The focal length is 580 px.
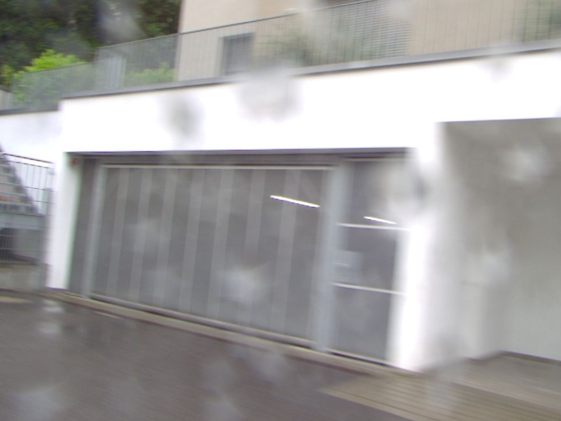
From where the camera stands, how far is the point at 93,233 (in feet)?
33.4

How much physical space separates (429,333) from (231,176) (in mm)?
3569

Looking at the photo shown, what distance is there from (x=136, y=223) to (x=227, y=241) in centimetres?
205

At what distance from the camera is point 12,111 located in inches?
531

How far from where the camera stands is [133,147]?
30.3ft

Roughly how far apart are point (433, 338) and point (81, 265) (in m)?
6.62

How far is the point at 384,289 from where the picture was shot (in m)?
6.43

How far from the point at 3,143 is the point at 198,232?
647cm

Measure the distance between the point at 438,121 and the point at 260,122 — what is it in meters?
2.50

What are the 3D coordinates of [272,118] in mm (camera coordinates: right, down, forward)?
(-85, -1118, 7457)

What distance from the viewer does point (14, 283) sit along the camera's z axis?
10004mm

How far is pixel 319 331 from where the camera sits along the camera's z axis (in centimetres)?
694

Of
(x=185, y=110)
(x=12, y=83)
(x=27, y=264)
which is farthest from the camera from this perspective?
(x=12, y=83)

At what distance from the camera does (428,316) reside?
599cm

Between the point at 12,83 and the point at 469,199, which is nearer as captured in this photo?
the point at 469,199

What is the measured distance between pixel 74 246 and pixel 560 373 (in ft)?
26.5

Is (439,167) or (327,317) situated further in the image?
(327,317)

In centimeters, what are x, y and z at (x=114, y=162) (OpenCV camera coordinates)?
(-270, -76, 999)

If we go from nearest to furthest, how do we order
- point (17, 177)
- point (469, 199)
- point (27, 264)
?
point (469, 199)
point (17, 177)
point (27, 264)

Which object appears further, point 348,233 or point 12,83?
point 12,83

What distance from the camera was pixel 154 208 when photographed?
9.21 meters

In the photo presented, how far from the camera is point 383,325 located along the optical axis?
639cm

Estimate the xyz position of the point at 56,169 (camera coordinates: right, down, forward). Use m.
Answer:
(-3.81, -0.68, 10.53)
